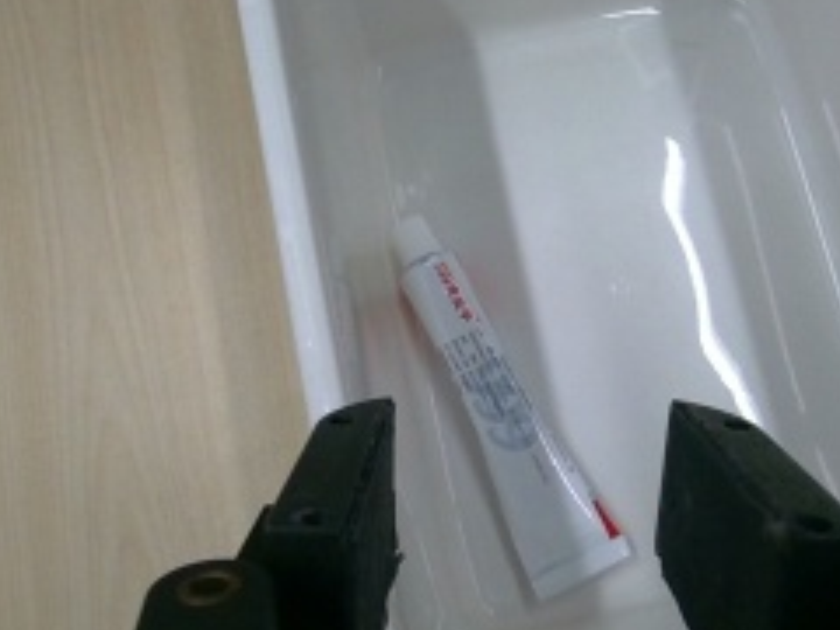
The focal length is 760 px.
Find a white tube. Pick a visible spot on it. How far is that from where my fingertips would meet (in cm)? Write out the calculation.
Where the fingertips would meet: at (513, 460), depth ≈ 11.2 cm
White tube: at (572, 544), depth ≈ 25.5 cm
Ahead = object depth − fingertip depth = 25.5 − 11.2 = 14.3 cm
Right of the fingertips ≈ 3.1 cm
Down from the fingertips ≈ 3.9 cm
Total distance = √(ahead² + right² + down²) = √(14.3² + 3.1² + 3.9²) = 15.1 cm
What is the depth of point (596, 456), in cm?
26.5
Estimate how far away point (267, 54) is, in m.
0.14
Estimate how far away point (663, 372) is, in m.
0.27
